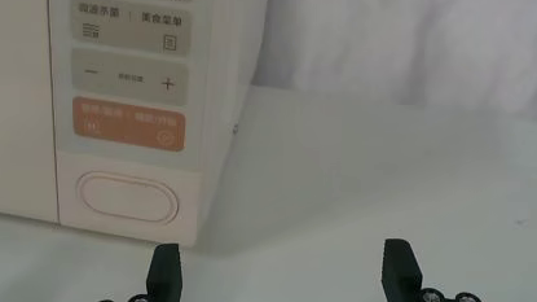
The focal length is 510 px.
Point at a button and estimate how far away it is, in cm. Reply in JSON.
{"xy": [126, 196], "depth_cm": 27.8}
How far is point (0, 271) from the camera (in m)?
0.27
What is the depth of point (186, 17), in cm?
23.3
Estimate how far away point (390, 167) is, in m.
0.42
